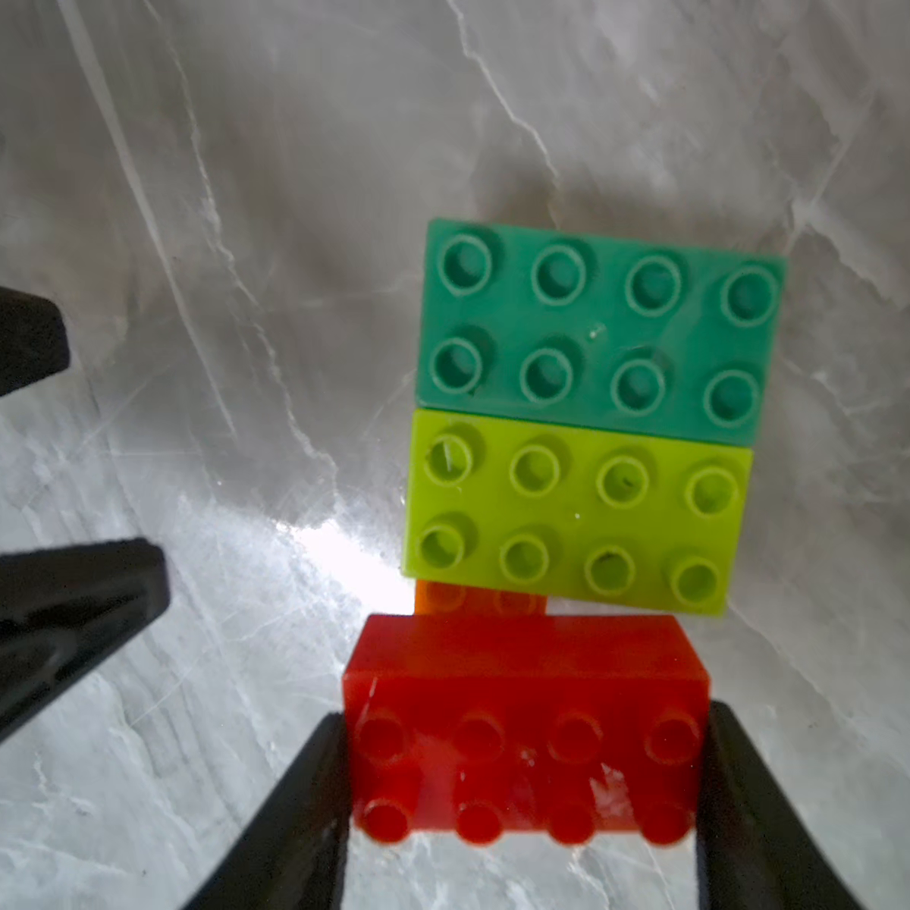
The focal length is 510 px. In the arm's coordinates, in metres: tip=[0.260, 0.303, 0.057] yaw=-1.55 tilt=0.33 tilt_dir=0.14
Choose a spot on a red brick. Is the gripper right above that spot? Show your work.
Red brick: pixel (521, 671)
Going straight down, the gripper lands at: (491, 744)
Error right in the image ≈ 0.005 m
Error up in the image ≈ 0.018 m
Image right, in the arm's axes = (cos(yaw), sin(yaw)) = (cos(-1.55), sin(-1.55)) = (0.021, -1.000)
Image up, in the arm's axes = (-sin(yaw), cos(yaw)) = (1.000, 0.021)
Move = error right · image right + error up · image up = 0.005 · (0.021, -1.000) + 0.018 · (1.000, 0.021) = (0.018, -0.005) m
New position = tip + move = (0.260, 0.303) + (0.018, -0.005) = (0.278, 0.298) m
Distance to move = √(0.018² + (-0.005)²) = 0.019 m
Lined up (within 0.02 m)? 0.019 < 0.02, so yes
